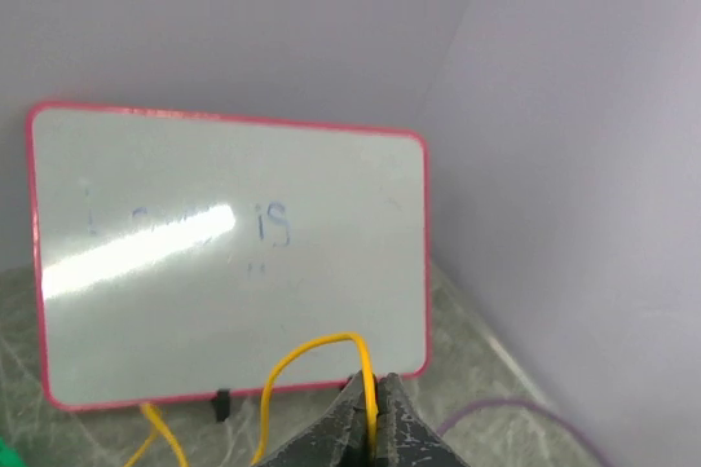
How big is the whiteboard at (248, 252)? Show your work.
Real span ≈ 41.6 cm
Edges: (35, 257), (427, 248)
Span in pixels = sqrt((427 - 35)^2 + (257 - 248)^2) = 392 px
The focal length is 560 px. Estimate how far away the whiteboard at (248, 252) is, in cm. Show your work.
Depth = focal length * real span / span in pixels = 560 * 41.6 / 392 = 59.4 cm
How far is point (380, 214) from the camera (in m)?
0.666
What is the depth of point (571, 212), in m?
0.739
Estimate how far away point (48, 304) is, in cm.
53.6
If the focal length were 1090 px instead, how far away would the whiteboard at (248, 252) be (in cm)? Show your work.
Depth = focal length * real span / span in pixels = 1090 * 41.6 / 392 = 115.7 cm
